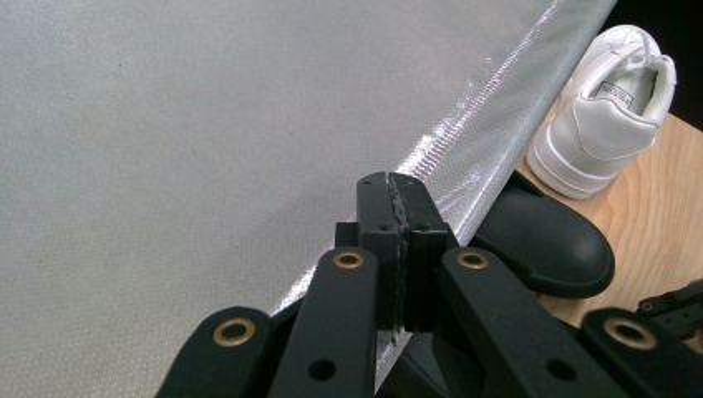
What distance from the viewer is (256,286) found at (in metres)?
0.13

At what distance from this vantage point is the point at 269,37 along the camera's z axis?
0.606 ft

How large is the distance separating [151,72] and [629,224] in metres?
0.44

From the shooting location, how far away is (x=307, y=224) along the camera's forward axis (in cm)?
14.5

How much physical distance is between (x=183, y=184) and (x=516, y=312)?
0.13m

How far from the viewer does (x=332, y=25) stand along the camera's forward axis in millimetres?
195

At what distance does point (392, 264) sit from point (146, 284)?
0.276ft

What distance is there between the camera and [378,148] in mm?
170

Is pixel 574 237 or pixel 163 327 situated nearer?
pixel 163 327

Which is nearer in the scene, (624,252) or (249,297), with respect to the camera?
(249,297)

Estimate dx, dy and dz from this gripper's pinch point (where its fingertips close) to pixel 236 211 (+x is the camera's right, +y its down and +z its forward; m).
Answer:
(-0.055, 0.003, 0.030)

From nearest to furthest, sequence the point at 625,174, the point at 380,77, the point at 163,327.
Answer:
1. the point at 163,327
2. the point at 380,77
3. the point at 625,174

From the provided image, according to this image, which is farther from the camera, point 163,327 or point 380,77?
point 380,77

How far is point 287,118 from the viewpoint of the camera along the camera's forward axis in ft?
0.55

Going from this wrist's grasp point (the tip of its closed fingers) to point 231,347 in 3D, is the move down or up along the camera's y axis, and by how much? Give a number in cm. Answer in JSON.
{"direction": "down", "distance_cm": 2.2}

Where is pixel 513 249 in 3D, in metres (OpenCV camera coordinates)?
(0.128, 0.040, 0.285)

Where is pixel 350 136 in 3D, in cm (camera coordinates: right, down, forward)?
(-0.1, -2.9, 17.0)

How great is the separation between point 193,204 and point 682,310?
305mm

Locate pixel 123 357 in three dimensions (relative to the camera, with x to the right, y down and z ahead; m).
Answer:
(-0.066, 0.046, 0.103)

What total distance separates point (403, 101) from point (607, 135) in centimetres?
22.8

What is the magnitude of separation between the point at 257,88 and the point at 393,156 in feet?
0.24

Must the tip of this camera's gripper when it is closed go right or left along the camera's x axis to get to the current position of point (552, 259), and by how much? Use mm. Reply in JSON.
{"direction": "right", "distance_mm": 149}

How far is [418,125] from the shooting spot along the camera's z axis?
0.583 feet

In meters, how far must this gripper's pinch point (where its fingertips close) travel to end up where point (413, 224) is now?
0.03

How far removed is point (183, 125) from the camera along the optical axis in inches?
6.23

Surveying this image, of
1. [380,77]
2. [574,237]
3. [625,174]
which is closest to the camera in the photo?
[380,77]

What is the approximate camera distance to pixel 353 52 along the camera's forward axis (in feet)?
0.62
